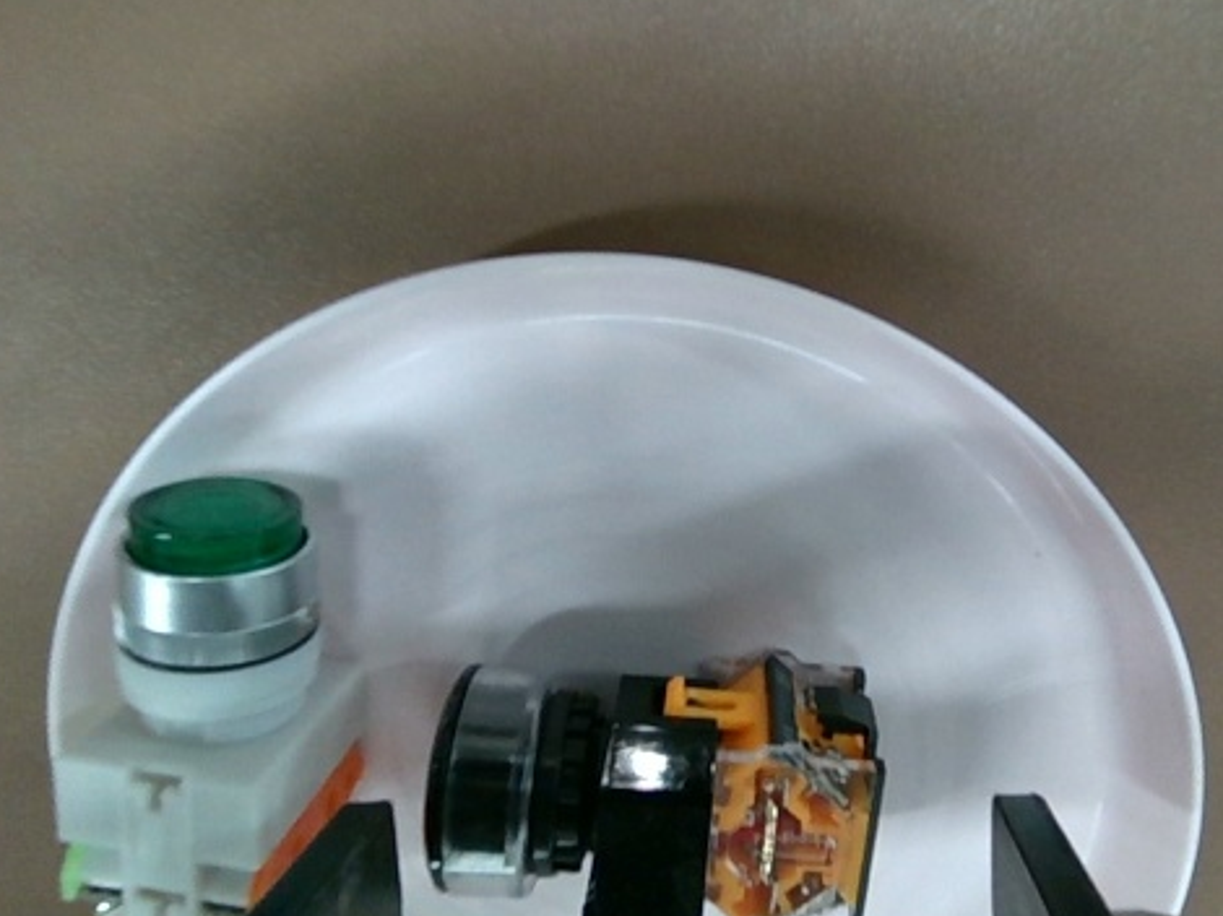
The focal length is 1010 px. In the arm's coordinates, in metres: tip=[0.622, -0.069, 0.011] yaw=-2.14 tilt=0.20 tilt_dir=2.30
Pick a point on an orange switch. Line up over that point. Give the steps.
Orange switch: at (664, 823)
Going straight down, the gripper lands at: (694, 815)
Error right in the image ≈ -0.003 m
Error up in the image ≈ 0.006 m
Image right, in the arm's axes = (cos(yaw), sin(yaw)) = (cos(-2.14), sin(-2.14)) = (-0.539, -0.842)
Image up, in the arm's axes = (-sin(yaw), cos(yaw)) = (0.842, -0.539)
Move = error right × image right + error up × image up = -0.003 × (-0.539, -0.842) + 0.006 × (0.842, -0.539) = (0.007, -0.001) m
Target = tip + move = (0.622, -0.069) + (0.007, -0.001) = (0.629, -0.070) m
Distance to move = √(0.007² + (-0.001)²) = 0.007 m
Already lined up (within 0.02 m)? 0.007 < 0.02, so yes
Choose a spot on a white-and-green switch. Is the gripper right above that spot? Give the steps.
White-and-green switch: at (204, 680)
Going straight down, the gripper lands at: (694, 815)
Error right in the image ≈ -0.069 m
Error up in the image ≈ 0.032 m
Image right, in the arm's axes = (cos(yaw), sin(yaw)) = (cos(-2.14), sin(-2.14)) = (-0.539, -0.842)
Image up, in the arm's axes = (-sin(yaw), cos(yaw)) = (0.842, -0.539)
Move = error right × image right + error up × image up = -0.069 × (-0.539, -0.842) + 0.032 × (0.842, -0.539) = (0.064, 0.041) m
Target = tip + move = (0.622, -0.069) + (0.064, 0.041) = (0.686, -0.028) m
Distance to move = √(0.064² + 0.041²) = 0.076 m
Lined up (within 0.02 m)? 0.076 ≥ 0.02, so no
